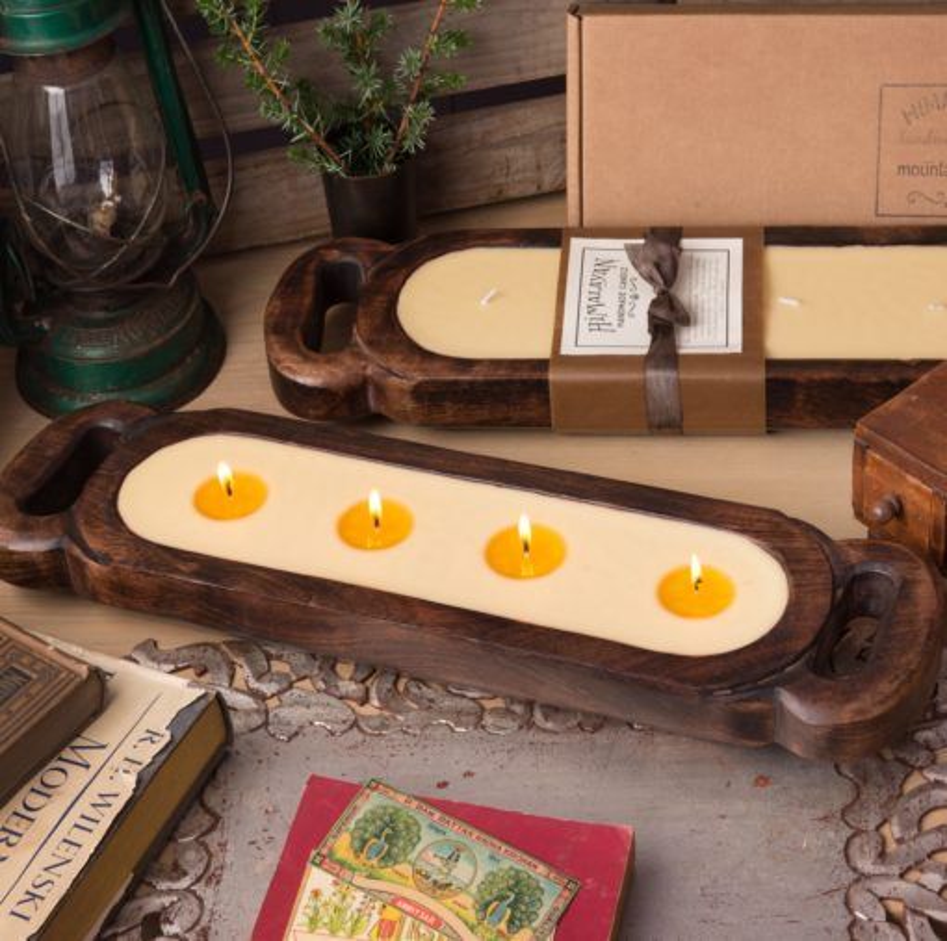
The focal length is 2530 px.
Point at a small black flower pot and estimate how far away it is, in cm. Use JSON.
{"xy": [374, 205], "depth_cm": 157.0}
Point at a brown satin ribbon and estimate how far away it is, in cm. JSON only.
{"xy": [661, 327], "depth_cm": 146.2}
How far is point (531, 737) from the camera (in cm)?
131.3
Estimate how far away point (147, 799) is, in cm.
125.0
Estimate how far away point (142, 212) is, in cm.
149.2
